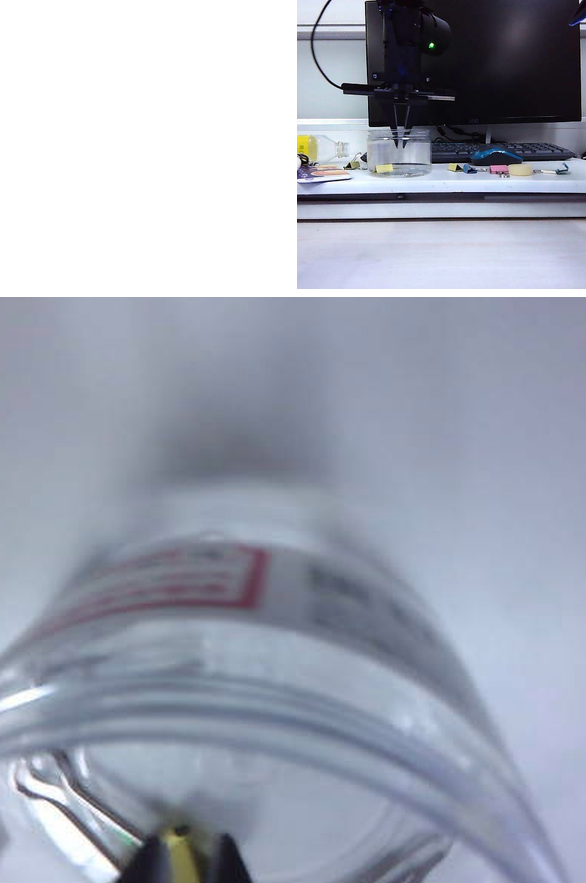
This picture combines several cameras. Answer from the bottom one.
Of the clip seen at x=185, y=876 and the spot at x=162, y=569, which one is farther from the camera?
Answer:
I'd go with the clip seen at x=185, y=876.
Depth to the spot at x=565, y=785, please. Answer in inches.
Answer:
Approximately 5.6 in.
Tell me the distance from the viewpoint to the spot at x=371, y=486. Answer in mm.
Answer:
It's about 123 mm away.
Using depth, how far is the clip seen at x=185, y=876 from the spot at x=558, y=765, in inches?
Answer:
My estimate is 3.1 in.
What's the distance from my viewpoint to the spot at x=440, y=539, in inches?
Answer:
4.9 in, roughly.
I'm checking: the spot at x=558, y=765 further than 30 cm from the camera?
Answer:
nope
